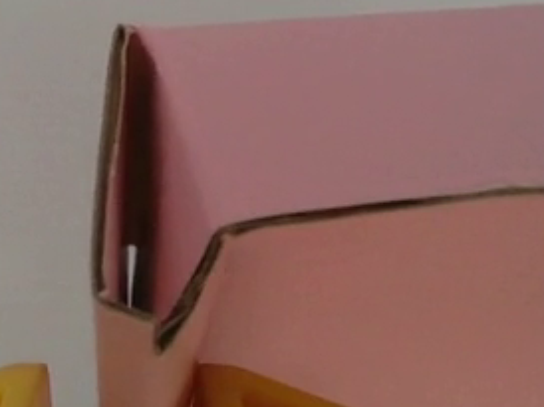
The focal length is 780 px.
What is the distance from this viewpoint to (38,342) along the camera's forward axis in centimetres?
33.2

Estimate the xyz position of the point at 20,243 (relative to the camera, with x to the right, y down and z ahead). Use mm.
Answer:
(-115, 19, 348)

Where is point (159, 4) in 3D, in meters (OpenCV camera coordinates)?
(-0.063, -0.113, 0.433)

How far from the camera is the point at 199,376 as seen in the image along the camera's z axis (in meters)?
0.09

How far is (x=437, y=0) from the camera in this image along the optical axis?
49.9cm

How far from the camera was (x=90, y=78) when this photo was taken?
397mm

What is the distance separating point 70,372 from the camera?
33.3 centimetres

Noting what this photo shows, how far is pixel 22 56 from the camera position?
390 millimetres

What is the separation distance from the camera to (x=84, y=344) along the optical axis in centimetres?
34.0

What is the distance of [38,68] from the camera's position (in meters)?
0.39

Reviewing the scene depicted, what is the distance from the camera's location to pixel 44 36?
1.310 ft
